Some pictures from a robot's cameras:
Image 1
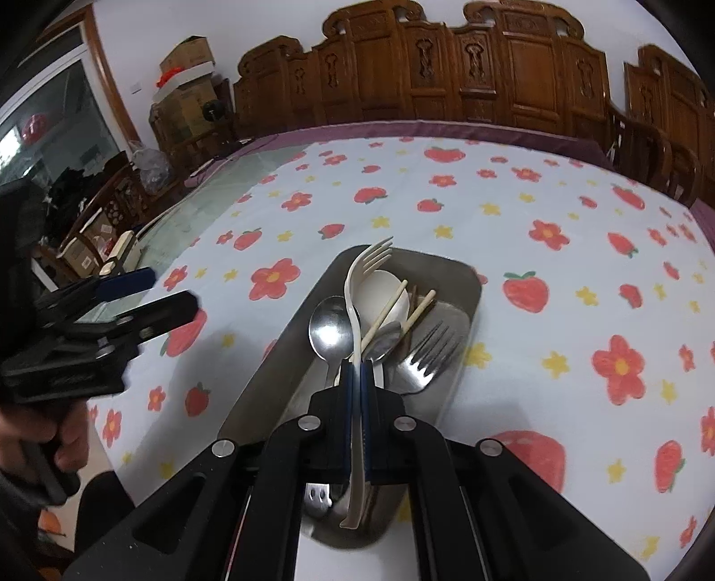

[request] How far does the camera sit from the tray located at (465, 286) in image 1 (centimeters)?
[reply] 20.4
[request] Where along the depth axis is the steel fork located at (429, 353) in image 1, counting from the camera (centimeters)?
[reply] 20.2
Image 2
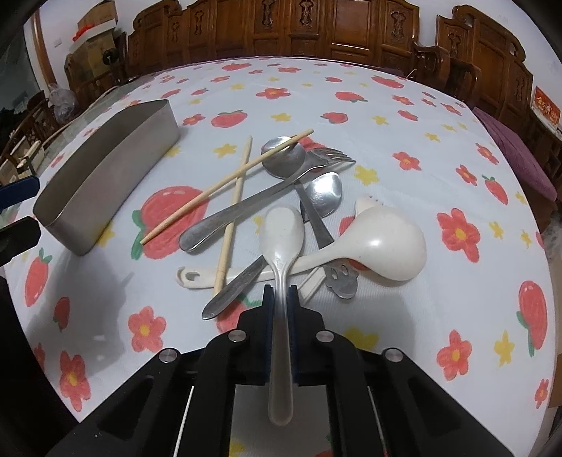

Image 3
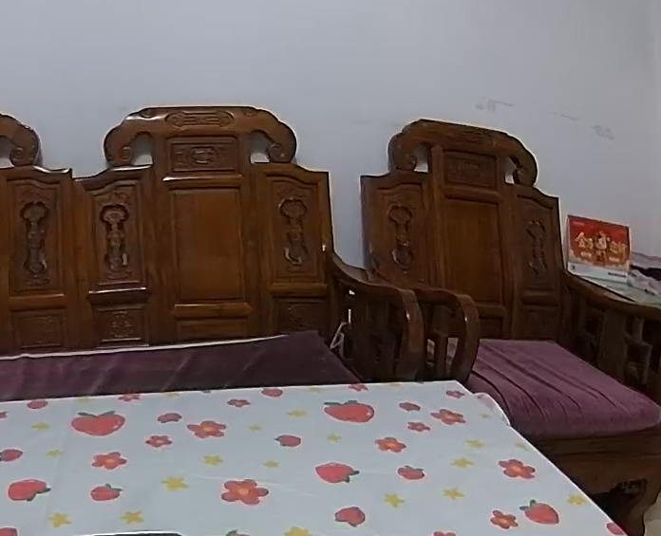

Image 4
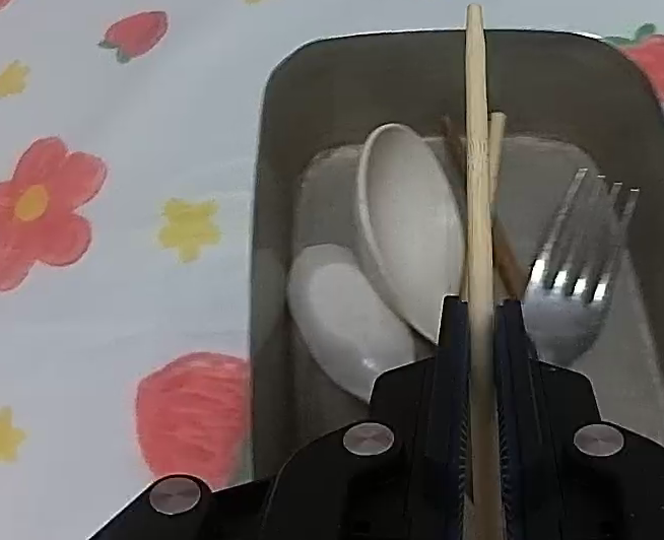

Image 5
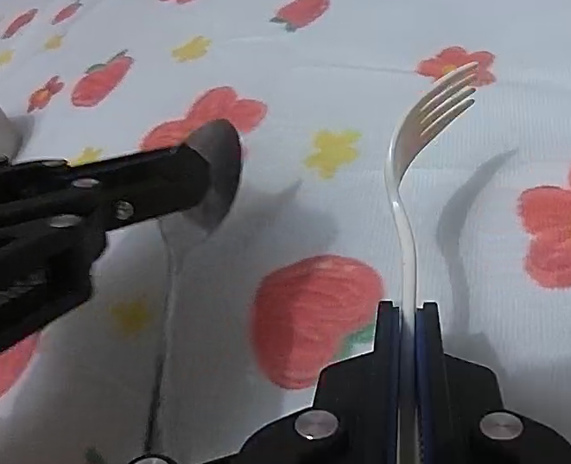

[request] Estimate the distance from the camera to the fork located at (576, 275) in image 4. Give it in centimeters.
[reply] 18.6
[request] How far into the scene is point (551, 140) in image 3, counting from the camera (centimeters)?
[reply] 188.7
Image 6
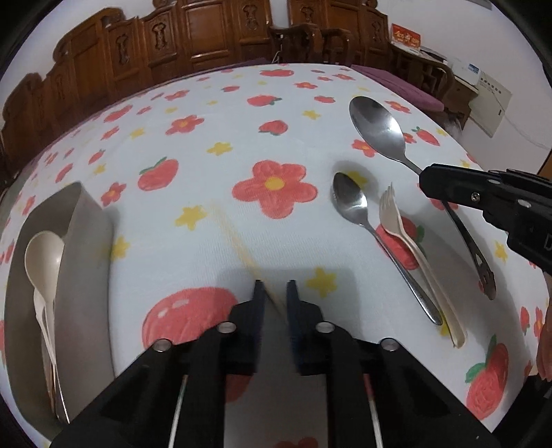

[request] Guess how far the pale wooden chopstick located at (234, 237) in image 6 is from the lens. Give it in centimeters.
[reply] 15.1
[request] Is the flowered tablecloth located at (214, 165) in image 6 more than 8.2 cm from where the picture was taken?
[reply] yep
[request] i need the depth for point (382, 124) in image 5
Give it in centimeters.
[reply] 21.3
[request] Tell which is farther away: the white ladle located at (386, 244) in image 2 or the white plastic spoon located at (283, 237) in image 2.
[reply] white plastic spoon
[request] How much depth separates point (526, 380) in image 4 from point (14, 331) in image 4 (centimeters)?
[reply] 11.8
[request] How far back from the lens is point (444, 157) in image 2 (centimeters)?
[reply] 21.9
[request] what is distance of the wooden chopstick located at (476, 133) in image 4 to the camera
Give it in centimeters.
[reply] 14.5
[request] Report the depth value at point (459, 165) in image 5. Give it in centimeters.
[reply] 18.7
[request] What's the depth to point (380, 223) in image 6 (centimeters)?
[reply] 15.8
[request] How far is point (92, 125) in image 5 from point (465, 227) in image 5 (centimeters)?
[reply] 22.6
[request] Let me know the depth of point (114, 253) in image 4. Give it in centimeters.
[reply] 22.3
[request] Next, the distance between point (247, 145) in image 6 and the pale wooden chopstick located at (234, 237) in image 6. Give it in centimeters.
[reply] 11.5
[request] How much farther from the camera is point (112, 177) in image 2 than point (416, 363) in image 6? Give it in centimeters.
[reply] 11.6
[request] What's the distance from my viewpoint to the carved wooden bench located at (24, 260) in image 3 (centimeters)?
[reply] 141.8
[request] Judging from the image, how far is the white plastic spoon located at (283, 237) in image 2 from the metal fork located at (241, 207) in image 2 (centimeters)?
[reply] 4.6
